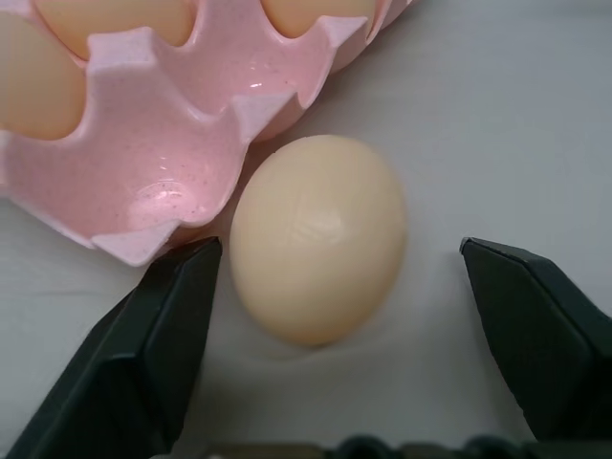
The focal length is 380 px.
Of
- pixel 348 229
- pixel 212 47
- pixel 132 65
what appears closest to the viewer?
pixel 348 229

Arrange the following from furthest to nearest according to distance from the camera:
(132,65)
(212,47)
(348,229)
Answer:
(212,47)
(132,65)
(348,229)

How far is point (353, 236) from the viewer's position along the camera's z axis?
7.2 centimetres

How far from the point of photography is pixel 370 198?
0.077 m

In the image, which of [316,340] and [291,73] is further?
[291,73]

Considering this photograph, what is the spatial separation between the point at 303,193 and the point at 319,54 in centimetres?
6.0

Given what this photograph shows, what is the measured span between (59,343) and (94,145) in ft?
0.155

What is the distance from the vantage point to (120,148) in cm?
9.5

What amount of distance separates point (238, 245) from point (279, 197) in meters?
0.013

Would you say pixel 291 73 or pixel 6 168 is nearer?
pixel 6 168

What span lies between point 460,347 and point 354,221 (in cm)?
4.5

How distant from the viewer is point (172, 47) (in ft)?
0.336

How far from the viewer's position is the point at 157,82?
0.308 ft

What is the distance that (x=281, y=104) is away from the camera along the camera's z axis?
0.290ft

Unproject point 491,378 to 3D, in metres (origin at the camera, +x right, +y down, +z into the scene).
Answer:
(0.043, 0.034, 0.087)

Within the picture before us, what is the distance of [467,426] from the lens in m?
0.080

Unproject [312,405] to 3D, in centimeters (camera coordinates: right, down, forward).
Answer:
(0.1, 3.7, 8.0)

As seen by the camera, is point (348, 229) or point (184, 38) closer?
point (348, 229)

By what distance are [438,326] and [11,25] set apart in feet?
0.404

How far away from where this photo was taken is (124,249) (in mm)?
67

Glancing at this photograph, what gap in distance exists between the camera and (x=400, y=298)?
0.097 metres

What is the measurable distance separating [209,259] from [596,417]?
0.267 ft

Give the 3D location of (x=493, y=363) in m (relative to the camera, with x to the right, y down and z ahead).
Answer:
(0.045, 0.032, 0.089)
